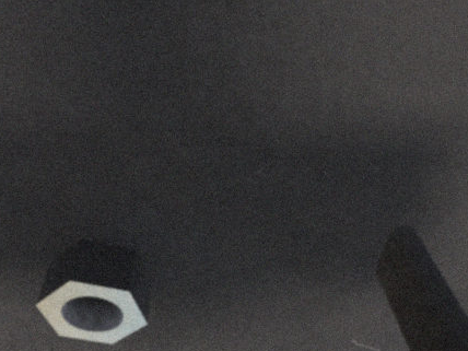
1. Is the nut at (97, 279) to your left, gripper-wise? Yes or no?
yes
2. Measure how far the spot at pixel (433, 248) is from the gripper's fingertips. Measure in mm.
95 millimeters
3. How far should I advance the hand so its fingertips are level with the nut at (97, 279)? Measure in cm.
1.7 centimeters
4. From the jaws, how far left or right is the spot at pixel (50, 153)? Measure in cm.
left: 3.8 centimeters
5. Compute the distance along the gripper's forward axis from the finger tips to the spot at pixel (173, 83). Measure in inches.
1.2 inches
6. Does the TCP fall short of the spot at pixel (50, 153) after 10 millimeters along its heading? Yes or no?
yes
